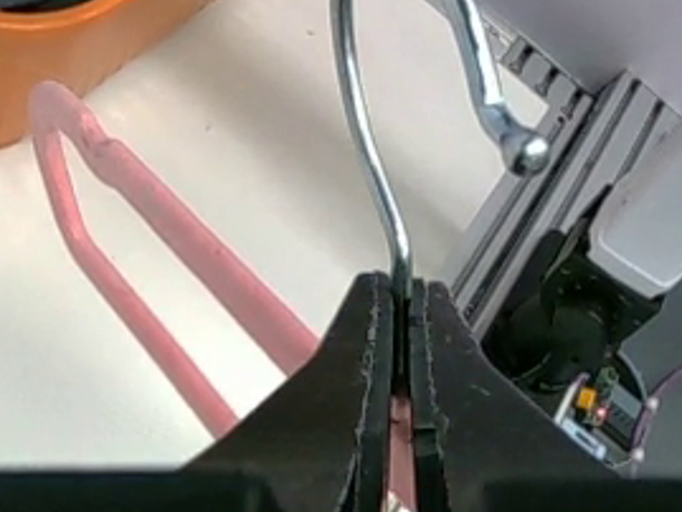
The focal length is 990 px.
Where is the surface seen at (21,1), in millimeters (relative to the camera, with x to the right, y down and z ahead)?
(-176, -141, 549)

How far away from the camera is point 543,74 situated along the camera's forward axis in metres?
0.869

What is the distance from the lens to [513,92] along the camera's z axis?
2.679 ft

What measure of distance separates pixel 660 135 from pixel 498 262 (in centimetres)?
24.0

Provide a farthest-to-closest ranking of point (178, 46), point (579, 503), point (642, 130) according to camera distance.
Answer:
point (642, 130) → point (178, 46) → point (579, 503)

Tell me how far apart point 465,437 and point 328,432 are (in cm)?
1.2

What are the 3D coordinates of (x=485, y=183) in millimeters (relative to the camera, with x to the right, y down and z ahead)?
(113, -57, 763)

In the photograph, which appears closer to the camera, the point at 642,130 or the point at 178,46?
the point at 178,46

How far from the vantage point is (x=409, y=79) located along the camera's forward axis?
30.45 inches

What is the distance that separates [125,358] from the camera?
0.595 m

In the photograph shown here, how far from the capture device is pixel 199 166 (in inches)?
26.23

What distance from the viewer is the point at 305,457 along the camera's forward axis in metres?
0.083

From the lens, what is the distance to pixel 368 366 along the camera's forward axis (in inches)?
4.15

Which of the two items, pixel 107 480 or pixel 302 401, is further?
pixel 302 401

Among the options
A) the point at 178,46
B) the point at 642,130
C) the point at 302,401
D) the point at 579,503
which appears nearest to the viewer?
the point at 579,503

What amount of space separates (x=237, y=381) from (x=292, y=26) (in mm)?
284

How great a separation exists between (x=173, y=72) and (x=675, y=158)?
35.3 centimetres

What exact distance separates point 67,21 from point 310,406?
42.1cm

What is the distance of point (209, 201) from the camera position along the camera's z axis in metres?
0.658

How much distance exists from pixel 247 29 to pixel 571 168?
11.30 inches

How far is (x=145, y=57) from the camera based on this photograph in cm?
68.2

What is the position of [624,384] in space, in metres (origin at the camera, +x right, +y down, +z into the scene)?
(0.211, 0.095, 0.731)
